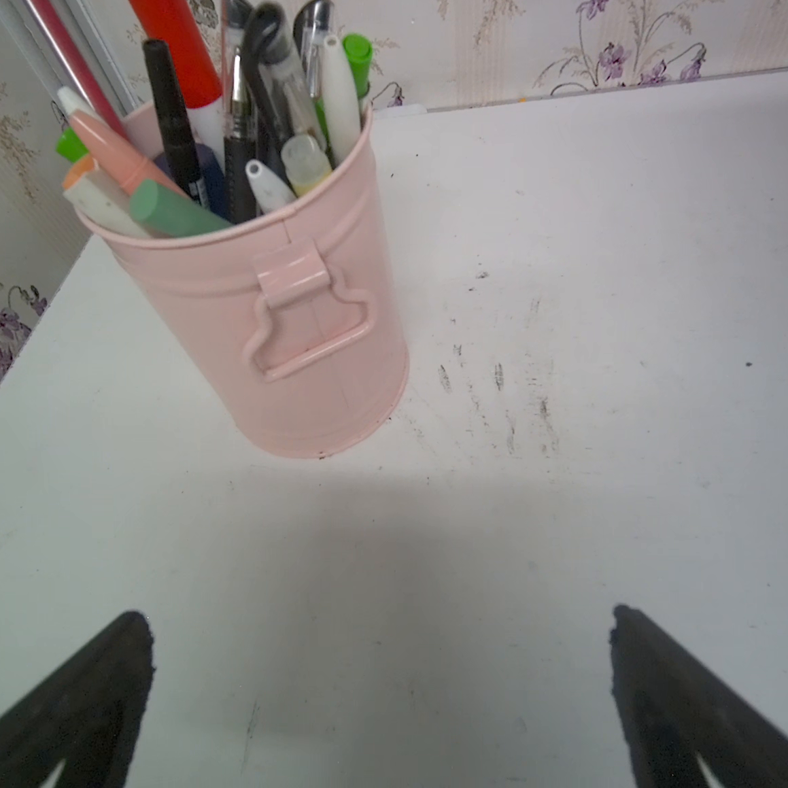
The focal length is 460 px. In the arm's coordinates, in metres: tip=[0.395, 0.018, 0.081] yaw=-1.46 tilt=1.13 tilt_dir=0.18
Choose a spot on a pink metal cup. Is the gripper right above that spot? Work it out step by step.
Pink metal cup: at (296, 311)
Spot straight below the gripper: (420, 677)
Gap right in the image ~ -0.026 m
Gap up in the image ~ 0.081 m
Image right, in the arm's axes = (cos(yaw), sin(yaw)) = (cos(-1.46), sin(-1.46)) = (0.111, -0.994)
Image up, in the arm's axes = (-sin(yaw), cos(yaw)) = (0.994, 0.111)
Move = gap right * image right + gap up * image up = -0.026 * (0.111, -0.994) + 0.081 * (0.994, 0.111) = (0.078, 0.035) m
Goal = tip + move = (0.395, 0.018) + (0.078, 0.035) = (0.473, 0.053) m
Length of the move = sqrt(0.078**2 + 0.035**2) = 0.085 m
Lined up (within 0.02 m)? 0.085 >= 0.02, so no
